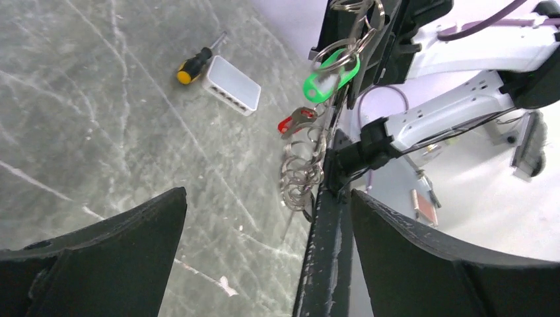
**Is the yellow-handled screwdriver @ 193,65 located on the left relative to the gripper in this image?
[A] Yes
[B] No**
[A] Yes

